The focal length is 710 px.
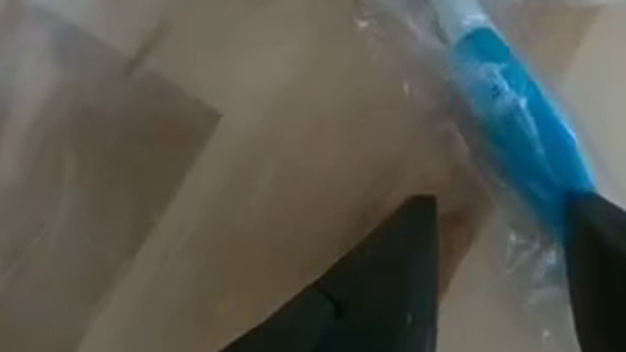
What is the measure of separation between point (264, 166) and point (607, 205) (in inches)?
1.95

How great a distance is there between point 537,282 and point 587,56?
0.129ft

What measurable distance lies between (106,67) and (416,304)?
5.4 cm

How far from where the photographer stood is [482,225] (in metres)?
0.113

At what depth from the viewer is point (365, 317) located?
0.225ft

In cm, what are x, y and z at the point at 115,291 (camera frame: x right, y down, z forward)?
(-2.6, 1.5, 10.5)

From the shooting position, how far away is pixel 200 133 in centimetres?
10.5

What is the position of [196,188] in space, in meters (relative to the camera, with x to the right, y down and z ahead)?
(-0.016, 0.001, 0.106)

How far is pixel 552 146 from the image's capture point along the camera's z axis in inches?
4.23

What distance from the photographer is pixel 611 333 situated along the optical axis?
8.3 centimetres

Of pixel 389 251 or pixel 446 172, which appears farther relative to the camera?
pixel 446 172

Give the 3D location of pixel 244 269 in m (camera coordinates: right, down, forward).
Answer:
(-0.009, 0.013, 0.107)

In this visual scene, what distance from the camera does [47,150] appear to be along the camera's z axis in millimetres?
102

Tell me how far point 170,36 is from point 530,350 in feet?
0.245

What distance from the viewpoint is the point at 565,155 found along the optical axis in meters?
0.108

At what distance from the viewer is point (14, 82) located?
0.331ft

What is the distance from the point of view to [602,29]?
11.5cm

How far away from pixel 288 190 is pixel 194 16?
28mm

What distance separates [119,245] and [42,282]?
0.034ft

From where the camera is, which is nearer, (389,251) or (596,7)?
(389,251)
